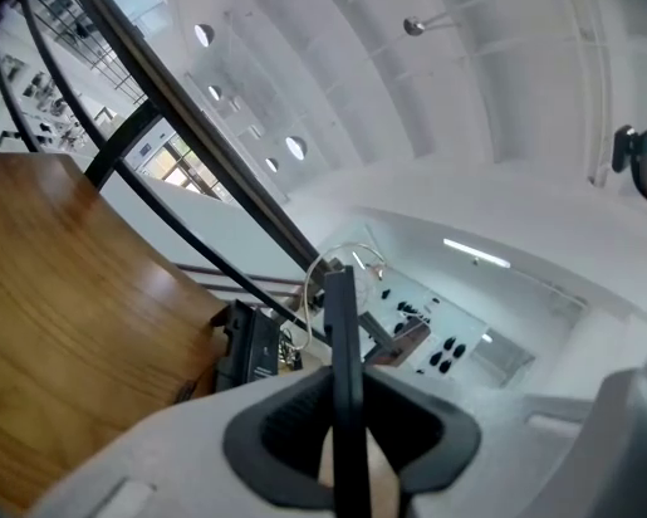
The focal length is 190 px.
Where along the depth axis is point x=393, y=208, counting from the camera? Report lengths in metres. 2.53 meters.
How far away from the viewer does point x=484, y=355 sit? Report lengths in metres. 3.58 meters.
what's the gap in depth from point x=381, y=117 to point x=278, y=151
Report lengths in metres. 2.89 meters.
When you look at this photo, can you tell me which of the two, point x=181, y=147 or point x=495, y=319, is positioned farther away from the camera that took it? Point x=181, y=147.
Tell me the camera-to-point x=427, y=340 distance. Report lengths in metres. 2.92 meters.
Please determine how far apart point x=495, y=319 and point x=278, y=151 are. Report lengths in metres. 7.45 meters.
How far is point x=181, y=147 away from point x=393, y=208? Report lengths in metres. 7.03 meters.
